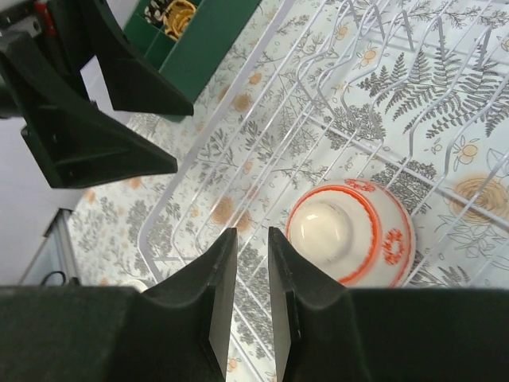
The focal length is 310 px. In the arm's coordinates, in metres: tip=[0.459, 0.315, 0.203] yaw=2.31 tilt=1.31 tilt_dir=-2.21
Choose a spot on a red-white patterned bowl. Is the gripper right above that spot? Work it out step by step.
Red-white patterned bowl: at (350, 230)
Where the gripper would land: (340, 263)
Offset right in the picture ≈ 0.011 m
Offset up in the picture ≈ 0.022 m
Picture right, in the arm's axes = (cos(yaw), sin(yaw)) = (cos(2.31), sin(2.31)) = (-0.674, 0.739)
Picture up, in the arm's axes = (-sin(yaw), cos(yaw)) = (-0.739, -0.674)
Move = offset right * picture right + offset up * picture up = 0.011 * (-0.674, 0.739) + 0.022 * (-0.739, -0.674) = (-0.024, -0.007) m
Target = tip + move = (0.459, 0.315) + (-0.024, -0.007) = (0.435, 0.308) m
Distance to move = sqrt((-0.024)^2 + (-0.007)^2) = 0.025 m
Lined up (within 0.02 m)? 0.025 >= 0.02, so no
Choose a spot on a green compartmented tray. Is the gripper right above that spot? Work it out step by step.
Green compartmented tray: at (207, 32)
Where the gripper would land: (340, 263)
Offset right in the picture ≈ -0.178 m
Offset up in the picture ≈ 0.364 m
Picture right, in the arm's axes = (cos(yaw), sin(yaw)) = (cos(2.31), sin(2.31)) = (-0.674, 0.739)
Picture up, in the arm's axes = (-sin(yaw), cos(yaw)) = (-0.739, -0.674)
Move = offset right * picture right + offset up * picture up = -0.178 * (-0.674, 0.739) + 0.364 * (-0.739, -0.674) = (-0.149, -0.377) m
Target = tip + move = (0.459, 0.315) + (-0.149, -0.377) = (0.310, -0.062) m
Distance to move = sqrt((-0.149)^2 + (-0.377)^2) = 0.405 m
Lined up (within 0.02 m)? 0.405 >= 0.02, so no
